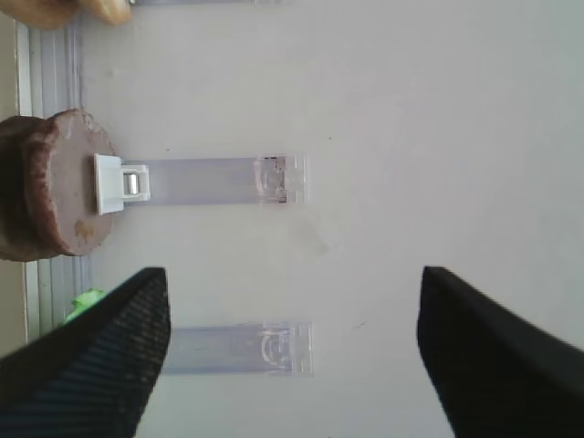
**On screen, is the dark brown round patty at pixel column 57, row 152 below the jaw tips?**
no

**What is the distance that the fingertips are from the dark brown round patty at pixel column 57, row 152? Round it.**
7 inches

